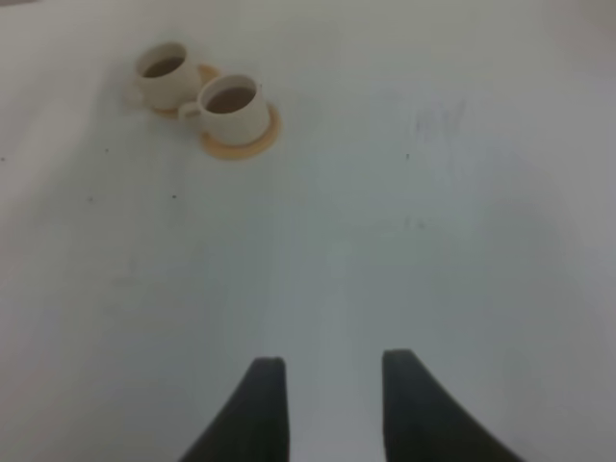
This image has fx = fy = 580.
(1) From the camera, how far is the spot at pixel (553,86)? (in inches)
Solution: Maybe 17.6 inches.
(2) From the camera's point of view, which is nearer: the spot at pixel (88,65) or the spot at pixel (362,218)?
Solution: the spot at pixel (362,218)
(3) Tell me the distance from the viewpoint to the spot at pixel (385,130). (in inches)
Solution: 17.7 inches, roughly.
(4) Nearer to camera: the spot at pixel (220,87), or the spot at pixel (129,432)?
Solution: The spot at pixel (129,432), I think.
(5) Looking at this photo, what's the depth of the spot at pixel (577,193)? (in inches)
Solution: Its depth is about 15.0 inches.
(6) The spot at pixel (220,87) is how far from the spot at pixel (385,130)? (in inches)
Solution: Around 5.3 inches.
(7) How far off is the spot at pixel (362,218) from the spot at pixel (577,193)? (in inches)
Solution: They're about 5.5 inches apart.
